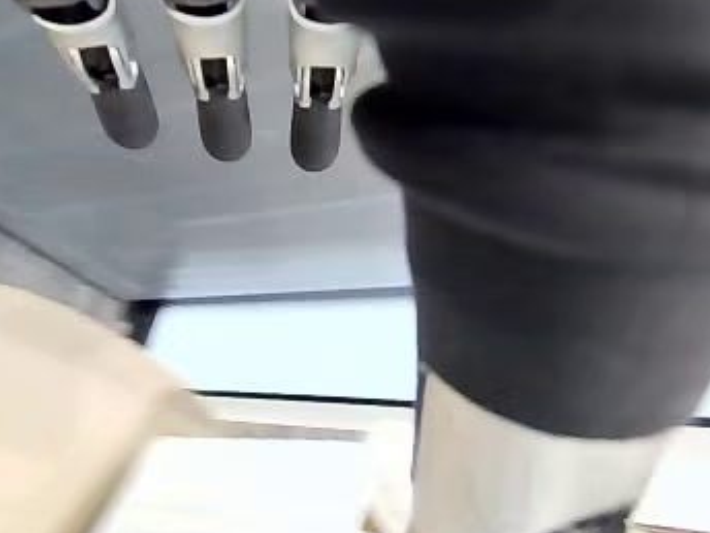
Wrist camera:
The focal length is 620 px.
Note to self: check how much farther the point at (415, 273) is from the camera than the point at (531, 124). 2.4 cm.
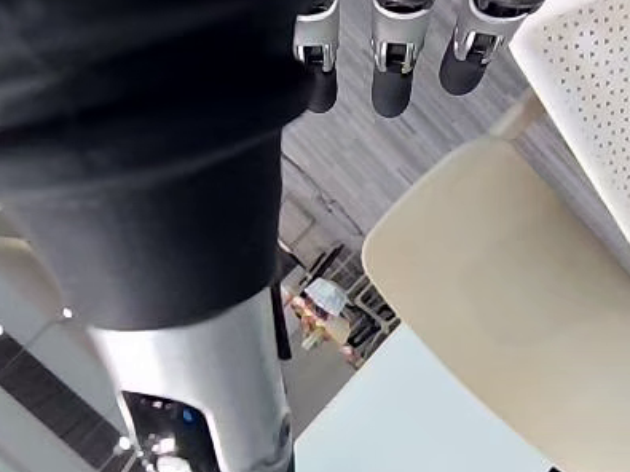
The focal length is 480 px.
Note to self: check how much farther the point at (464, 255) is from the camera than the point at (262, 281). 42.6 cm.
